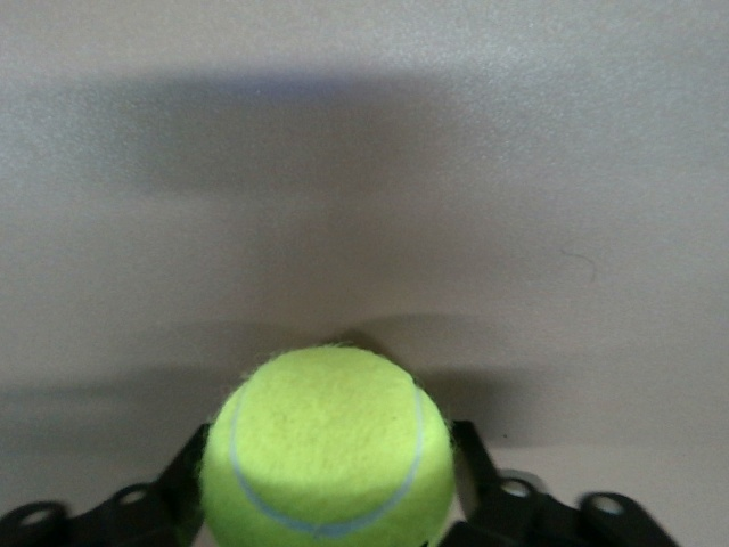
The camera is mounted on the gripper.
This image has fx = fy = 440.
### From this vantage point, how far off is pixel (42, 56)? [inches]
4.8 in

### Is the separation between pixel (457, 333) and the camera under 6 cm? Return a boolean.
False

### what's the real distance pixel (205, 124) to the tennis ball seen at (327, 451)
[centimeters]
9.5 cm

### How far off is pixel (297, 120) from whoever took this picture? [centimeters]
12.4 cm

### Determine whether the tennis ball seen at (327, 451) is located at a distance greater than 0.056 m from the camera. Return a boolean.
True

